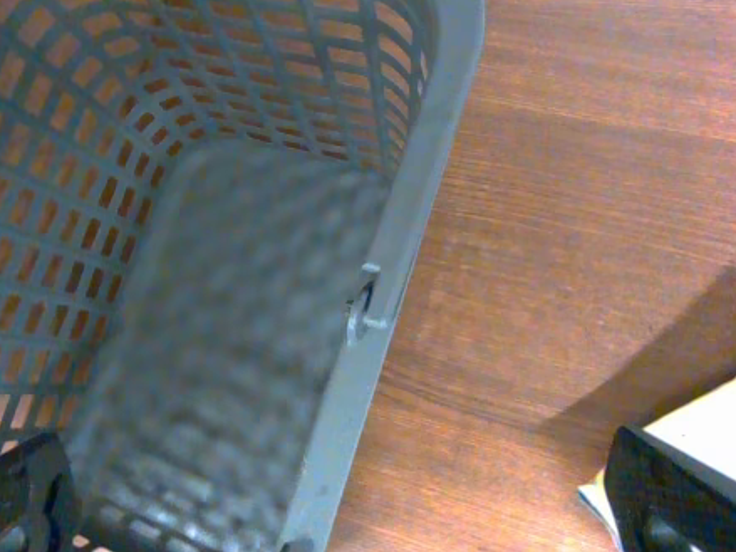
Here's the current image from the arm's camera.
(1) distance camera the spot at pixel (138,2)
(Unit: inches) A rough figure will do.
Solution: 13 inches
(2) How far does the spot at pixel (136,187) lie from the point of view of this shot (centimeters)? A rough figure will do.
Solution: 46 centimeters
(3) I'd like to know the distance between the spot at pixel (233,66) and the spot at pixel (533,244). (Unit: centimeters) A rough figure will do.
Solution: 28 centimeters
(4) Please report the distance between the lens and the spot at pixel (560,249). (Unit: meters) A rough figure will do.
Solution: 0.46 meters
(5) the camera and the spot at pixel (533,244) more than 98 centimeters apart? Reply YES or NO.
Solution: NO
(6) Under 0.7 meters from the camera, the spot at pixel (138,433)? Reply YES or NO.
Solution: YES
